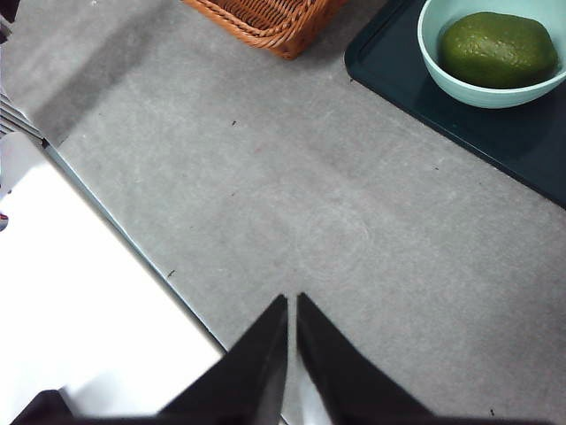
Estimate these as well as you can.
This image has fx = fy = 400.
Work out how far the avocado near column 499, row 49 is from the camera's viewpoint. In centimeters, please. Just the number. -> 28.8
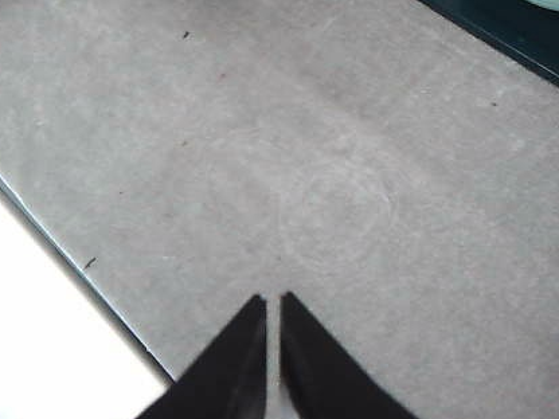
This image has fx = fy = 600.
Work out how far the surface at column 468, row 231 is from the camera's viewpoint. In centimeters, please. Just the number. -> 31.2
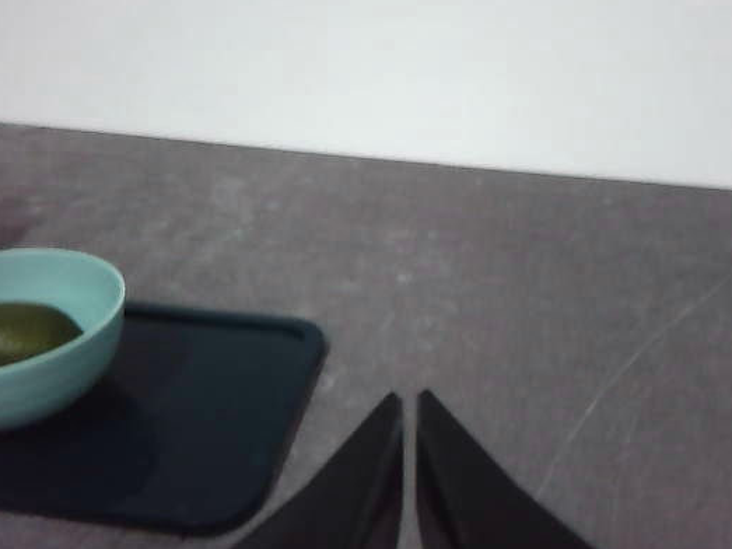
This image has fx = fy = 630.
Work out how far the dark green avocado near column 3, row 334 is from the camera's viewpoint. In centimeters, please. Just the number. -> 31.5
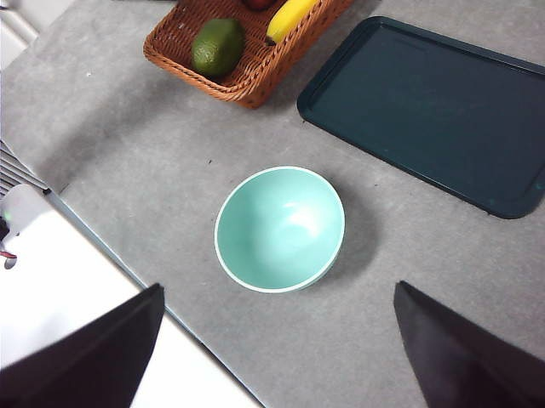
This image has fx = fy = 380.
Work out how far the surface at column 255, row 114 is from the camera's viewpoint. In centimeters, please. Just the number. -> 47.2
